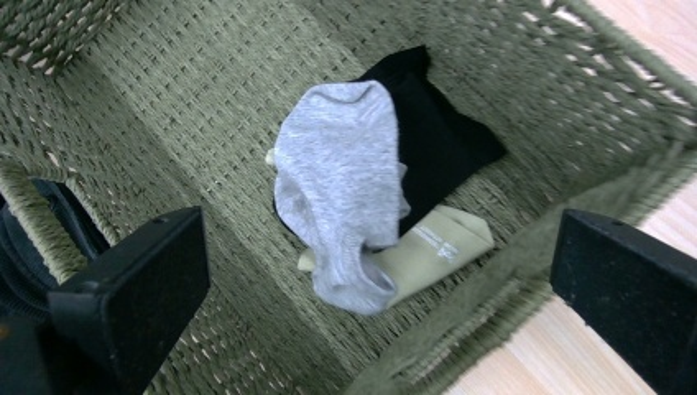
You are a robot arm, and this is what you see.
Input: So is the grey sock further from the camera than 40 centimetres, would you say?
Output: no
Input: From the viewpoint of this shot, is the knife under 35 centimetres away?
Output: This image doesn't seem to have a knife in it.
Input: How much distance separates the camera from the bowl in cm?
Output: I can't tell, because I don't see any bowl.
